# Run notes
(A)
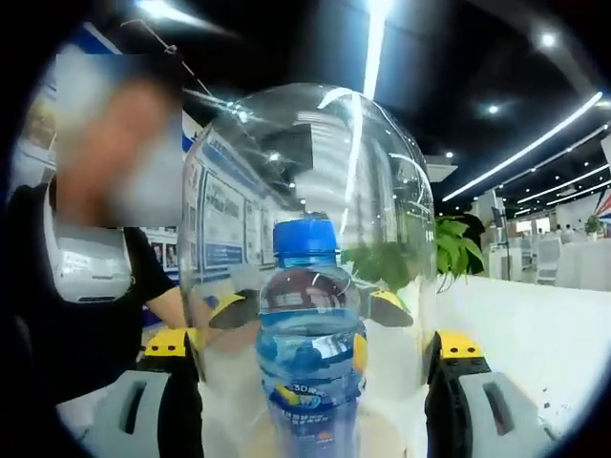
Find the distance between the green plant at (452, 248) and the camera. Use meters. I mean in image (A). 0.37
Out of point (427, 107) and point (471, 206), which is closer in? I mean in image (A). point (427, 107)
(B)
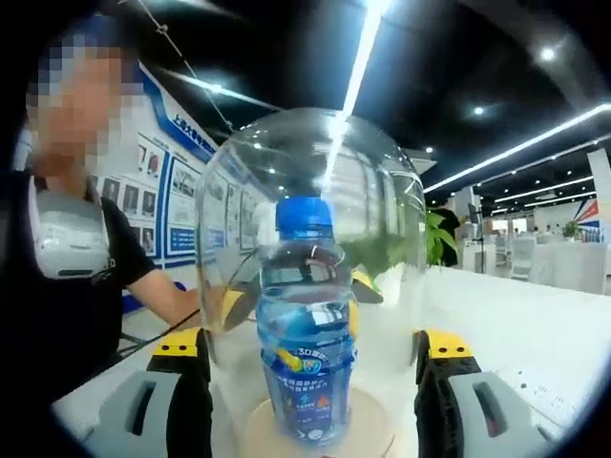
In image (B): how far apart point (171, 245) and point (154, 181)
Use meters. 0.71
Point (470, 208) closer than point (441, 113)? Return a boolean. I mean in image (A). false
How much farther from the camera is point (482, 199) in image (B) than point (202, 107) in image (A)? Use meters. 1.90
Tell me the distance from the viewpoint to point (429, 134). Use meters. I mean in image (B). 2.66
